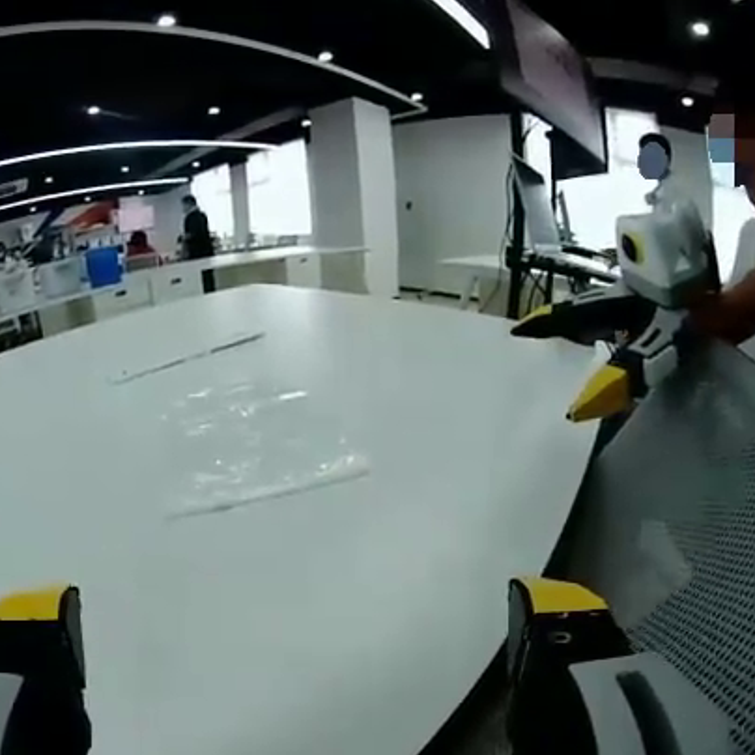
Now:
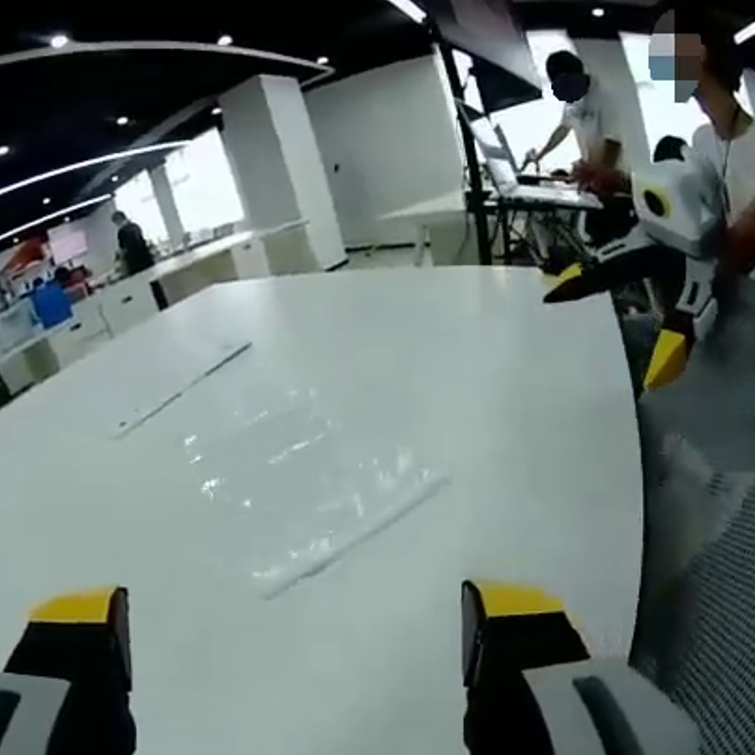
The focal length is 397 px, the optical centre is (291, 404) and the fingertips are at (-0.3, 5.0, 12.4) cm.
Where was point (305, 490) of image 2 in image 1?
[250, 454]
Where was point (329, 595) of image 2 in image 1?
[226, 531]
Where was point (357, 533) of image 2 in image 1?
[269, 491]
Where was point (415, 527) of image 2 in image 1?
[324, 500]
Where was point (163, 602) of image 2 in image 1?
[99, 522]
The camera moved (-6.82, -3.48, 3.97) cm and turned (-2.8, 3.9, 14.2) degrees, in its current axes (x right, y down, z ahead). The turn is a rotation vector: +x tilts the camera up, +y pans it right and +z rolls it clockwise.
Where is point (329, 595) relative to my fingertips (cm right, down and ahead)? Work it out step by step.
In image 1: (226, 531)
Lens distortion: significant, but it mostly cancels in the depth
With the camera's turn undone = (226, 531) rotated by (2.8, -3.9, -14.2) degrees = (230, 527)
Parallax in x = 230 − 329 = -99 px
Pixels from centre = 230 − 291 = -61 px
Depth = (focal length × move right − pixels from centre × move ahead) ÷ parallax = (397 × (-6.82) − (-61) × 3.97) ÷ (-99) = (-2707.54 − (-242.17)) ÷ (-99) = -2465.37 ÷ (-99) = 24.9 cm
Right of the camera ≈ 2.6 cm
Down from the camera ≈ 13.1 cm
From the fingertips = (right, down, depth) − fingertips = (2.6, 13.1, 24.9) − (-0.3, 5.0, 12.4) = (2.9, 8.1, 12.5) cm
Between the fingers? no
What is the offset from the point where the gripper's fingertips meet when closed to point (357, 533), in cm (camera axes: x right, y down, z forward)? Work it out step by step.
In image 1: (269, 491)
Lens distortion: small
With the camera's turn undone = (269, 491) rotated by (2.8, -3.9, -14.2) degrees = (262, 477)
Parallax in x = 262 − 357 = -95 px
Pixels from centre = 262 − 291 = -29 px
Depth = (focal length × move right − pixels from centre × move ahead) ÷ parallax = (397 × (-6.82) − (-29) × 3.97) ÷ (-95) = (-2707.54 − (-115.13)) ÷ (-95) = -2592.41 ÷ (-95) = 27.3 cm
Right of the camera ≈ 4.8 cm
Down from the camera ≈ 9.4 cm
From the fingertips = (right, down, depth) − fingertips = (4.8, 9.4, 27.3) − (-0.3, 5.0, 12.4) = (5.1, 4.4, 14.9) cm
Between the fingers? no
